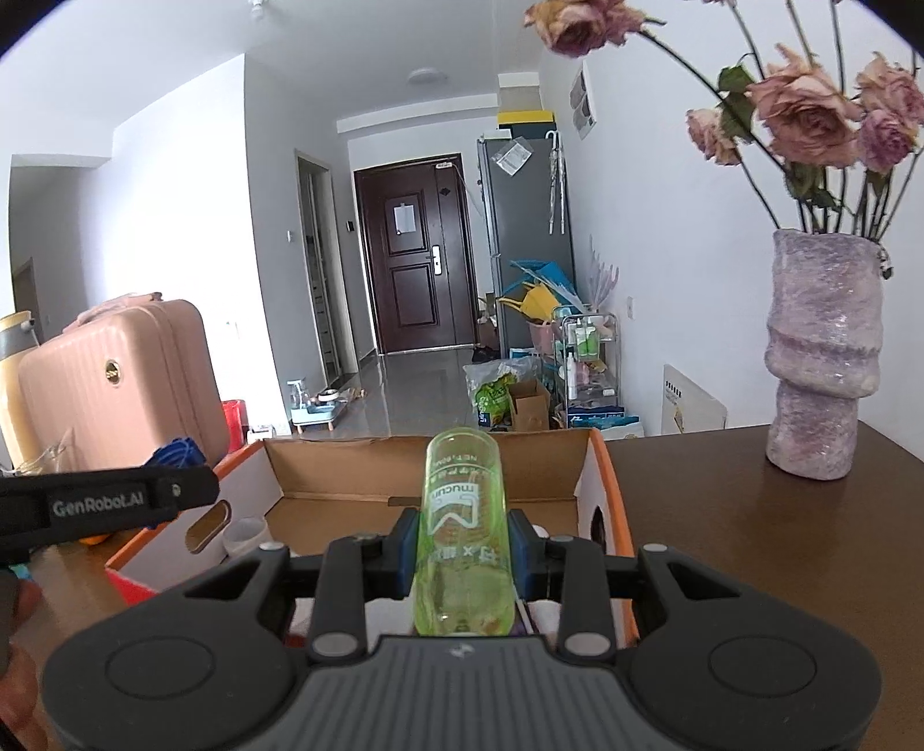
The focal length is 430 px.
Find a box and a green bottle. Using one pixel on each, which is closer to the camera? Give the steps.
Box: at (531, 400), depth ≈ 209.0 cm
Green bottle: at (463, 585), depth ≈ 10.6 cm
Depths: 10.6 < 209.0
Answer: green bottle
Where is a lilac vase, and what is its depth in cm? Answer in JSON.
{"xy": [826, 313], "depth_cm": 26.7}
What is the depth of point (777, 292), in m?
0.323
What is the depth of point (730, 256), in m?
0.789
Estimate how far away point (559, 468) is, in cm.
35.9
